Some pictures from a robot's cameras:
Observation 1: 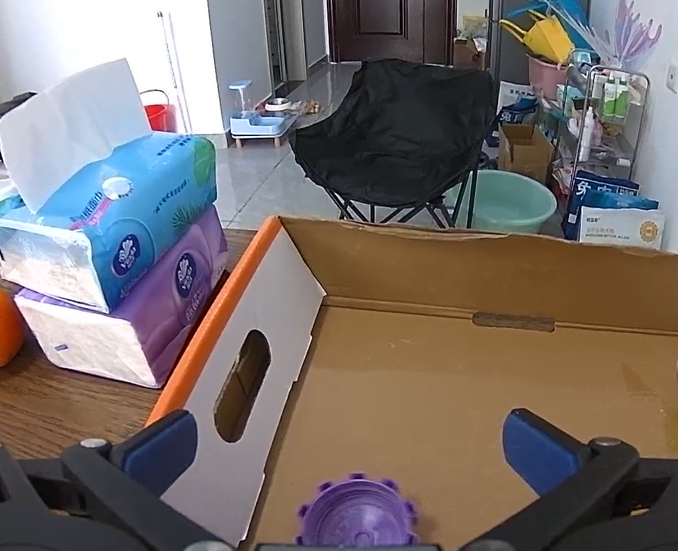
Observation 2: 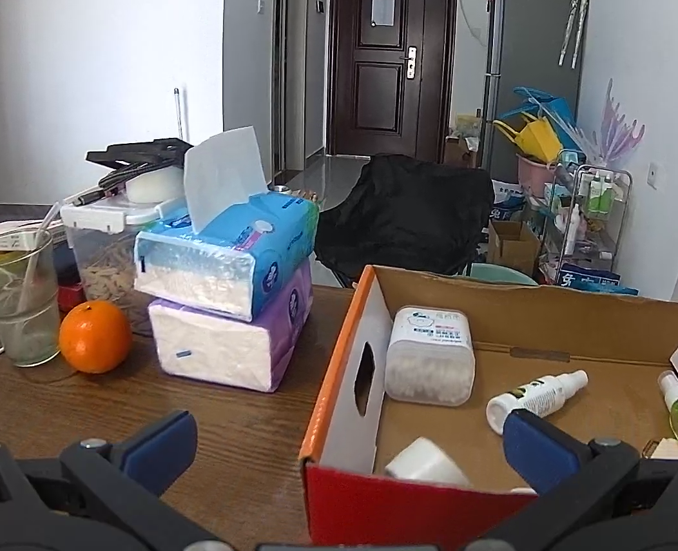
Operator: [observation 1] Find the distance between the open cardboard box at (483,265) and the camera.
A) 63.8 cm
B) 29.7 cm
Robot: B) 29.7 cm
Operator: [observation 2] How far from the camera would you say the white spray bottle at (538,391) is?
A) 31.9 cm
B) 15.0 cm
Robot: A) 31.9 cm
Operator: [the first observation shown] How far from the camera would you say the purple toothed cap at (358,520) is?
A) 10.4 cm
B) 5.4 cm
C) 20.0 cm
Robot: C) 20.0 cm
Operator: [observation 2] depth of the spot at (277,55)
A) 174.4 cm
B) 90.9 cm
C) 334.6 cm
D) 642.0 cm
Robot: C) 334.6 cm
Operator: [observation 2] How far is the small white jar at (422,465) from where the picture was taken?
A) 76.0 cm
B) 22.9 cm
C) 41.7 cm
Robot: B) 22.9 cm
